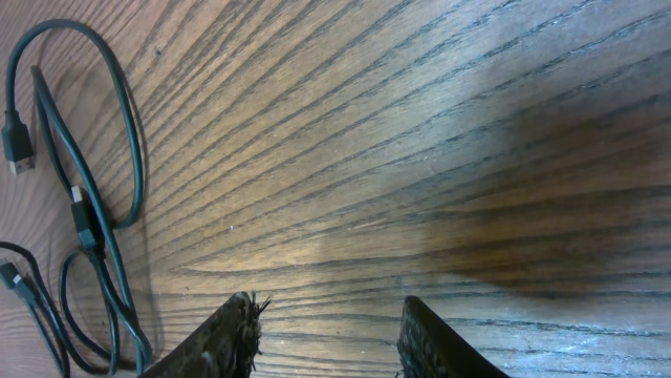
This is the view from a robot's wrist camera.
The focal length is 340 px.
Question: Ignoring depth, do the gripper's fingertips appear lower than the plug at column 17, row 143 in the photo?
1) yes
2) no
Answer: 1

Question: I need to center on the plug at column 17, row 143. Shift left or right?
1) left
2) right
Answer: 1

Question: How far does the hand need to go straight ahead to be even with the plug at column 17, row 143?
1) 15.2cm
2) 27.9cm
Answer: 1

